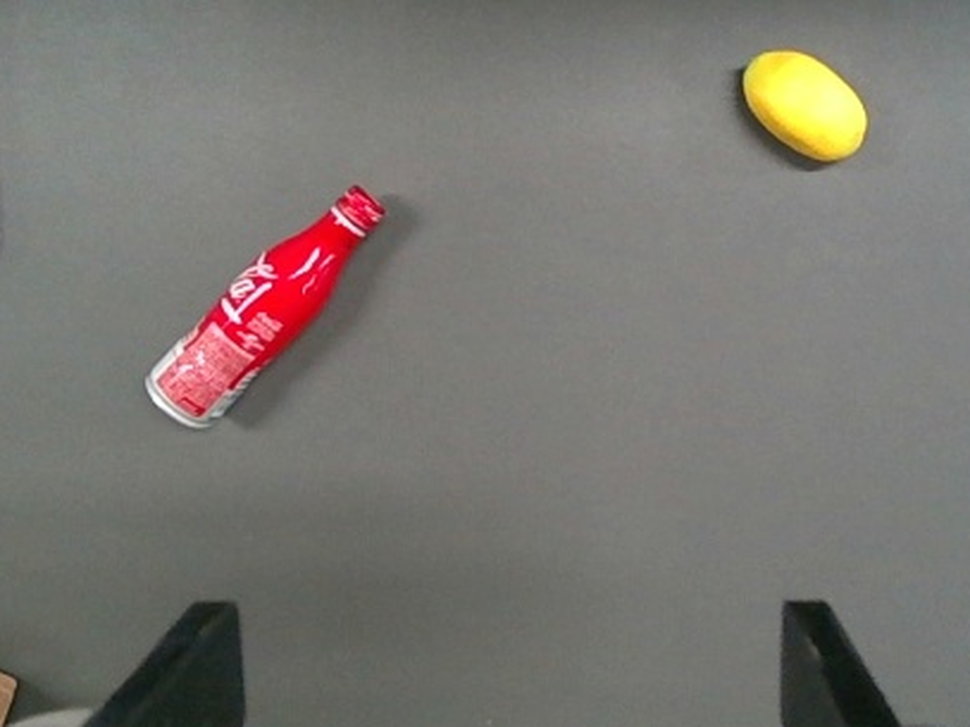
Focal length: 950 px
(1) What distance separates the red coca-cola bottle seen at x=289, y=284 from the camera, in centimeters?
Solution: The red coca-cola bottle seen at x=289, y=284 lies at roughly 54.8 cm from the camera.
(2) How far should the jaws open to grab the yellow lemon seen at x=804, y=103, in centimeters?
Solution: A grasp on the yellow lemon seen at x=804, y=103 requires a jaw opening of about 4.9 cm.
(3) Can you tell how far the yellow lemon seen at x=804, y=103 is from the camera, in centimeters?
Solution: The distance between the camera and the yellow lemon seen at x=804, y=103 comes out to 54.2 cm.
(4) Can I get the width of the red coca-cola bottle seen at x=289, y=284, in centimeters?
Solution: The red coca-cola bottle seen at x=289, y=284 is roughly 4.8 cm across.
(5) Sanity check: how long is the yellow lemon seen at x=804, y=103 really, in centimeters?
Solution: The real-world length of the yellow lemon seen at x=804, y=103 comes to approximately 7.8 cm.
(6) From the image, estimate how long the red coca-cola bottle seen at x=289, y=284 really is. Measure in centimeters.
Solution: The real-world length of the red coca-cola bottle seen at x=289, y=284 comes to approximately 18.0 cm.
